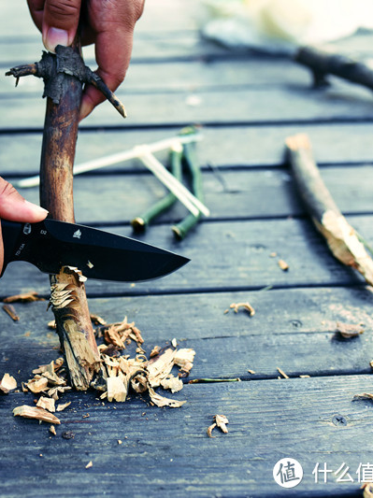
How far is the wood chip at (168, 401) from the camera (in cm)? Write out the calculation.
Edges: (148, 389), (185, 403)
Real span: about 2.1 cm
Span in the image = sqrt((185 - 148)^2 + (403 - 389)^2) = 40 px
Focal length: about 1100 px
Distance = focal length * real span / span in the image = 1100 * 2.1 / 40 = 57.8 cm
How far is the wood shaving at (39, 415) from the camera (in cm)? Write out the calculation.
Edges: (12, 411), (60, 421)
Real span: about 2.5 cm
Span in the image = sqrt((60 - 12)^2 + (421 - 411)^2) = 49 px
Distance = focal length * real span / span in the image = 1100 * 2.5 / 49 = 56.1 cm
